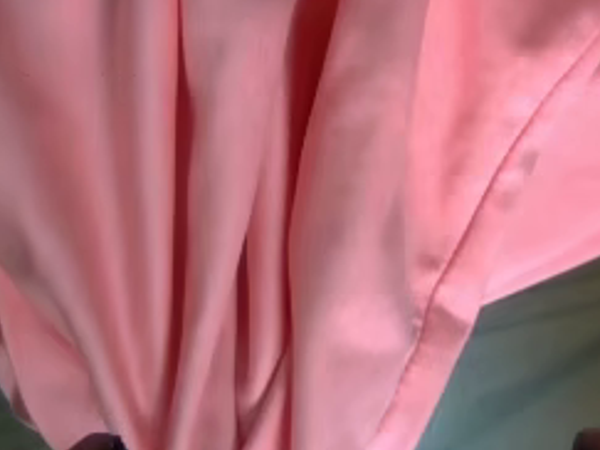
**Question:** What's the camera's distance to the surface at x=181, y=307, in millimeters?
**Answer:** Approximately 158 mm

**Question:** What's the spatial distance between the surface at x=181, y=307 and the surface at x=216, y=112, in millimeters?
**Answer:** Approximately 40 mm

**Question:** Check which of the surface at x=492, y=290 and the surface at x=62, y=307 is farther from the camera.
**Answer:** The surface at x=492, y=290

**Question:** The surface at x=507, y=315 — depth, in millimeters?
**Answer:** Approximately 233 mm

**Question:** What distance separates the surface at x=216, y=18 from the camera, in millimeters?
**Answer:** Approximately 141 mm

**Question:** In three-dimensional space, how far apart are the surface at x=514, y=58 and the surface at x=492, y=290, in millimeters?
**Answer:** Approximately 68 mm

